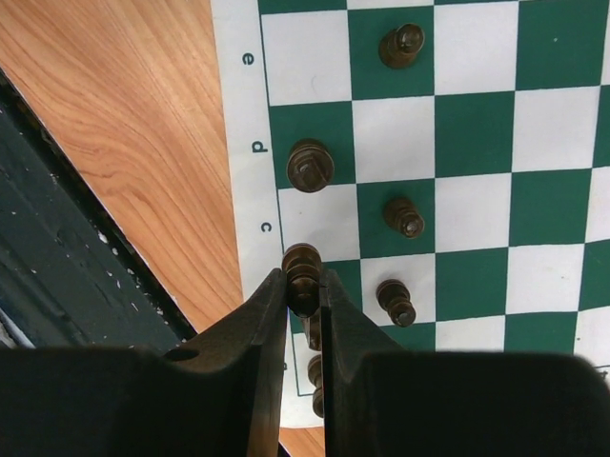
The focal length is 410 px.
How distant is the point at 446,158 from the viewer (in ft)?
0.612

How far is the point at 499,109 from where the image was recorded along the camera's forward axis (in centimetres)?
18.1

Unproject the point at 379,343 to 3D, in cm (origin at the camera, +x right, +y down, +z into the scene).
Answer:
(1.5, 2.3, 8.1)

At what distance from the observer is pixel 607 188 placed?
191 millimetres

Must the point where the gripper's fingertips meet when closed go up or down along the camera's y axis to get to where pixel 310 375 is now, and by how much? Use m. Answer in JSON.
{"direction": "down", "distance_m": 0.057}

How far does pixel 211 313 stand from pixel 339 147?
103 mm

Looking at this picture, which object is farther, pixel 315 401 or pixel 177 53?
pixel 315 401

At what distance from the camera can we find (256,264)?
0.199m

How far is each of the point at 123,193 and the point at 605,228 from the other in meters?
0.233

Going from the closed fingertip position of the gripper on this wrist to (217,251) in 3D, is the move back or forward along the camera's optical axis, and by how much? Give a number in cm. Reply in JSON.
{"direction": "forward", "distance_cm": 4.9}

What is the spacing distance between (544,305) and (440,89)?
123mm

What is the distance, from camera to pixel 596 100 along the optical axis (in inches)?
7.08

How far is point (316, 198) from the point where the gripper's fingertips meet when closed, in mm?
54

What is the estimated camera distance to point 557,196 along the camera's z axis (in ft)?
0.628

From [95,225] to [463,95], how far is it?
17.9 cm

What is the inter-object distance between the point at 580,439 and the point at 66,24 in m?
0.212

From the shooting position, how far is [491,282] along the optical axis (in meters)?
0.203

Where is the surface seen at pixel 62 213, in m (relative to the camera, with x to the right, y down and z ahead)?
(-0.112, -0.007, 0.193)

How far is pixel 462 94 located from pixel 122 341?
7.97 inches

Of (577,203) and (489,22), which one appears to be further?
(577,203)

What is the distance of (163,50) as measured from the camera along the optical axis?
17.5cm

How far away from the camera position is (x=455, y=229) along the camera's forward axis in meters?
0.196

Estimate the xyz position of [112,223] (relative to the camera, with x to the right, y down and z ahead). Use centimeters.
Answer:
(-9.1, -0.3, 19.7)

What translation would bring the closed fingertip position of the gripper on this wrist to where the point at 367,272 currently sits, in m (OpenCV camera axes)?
(0.031, 0.003, 0.051)
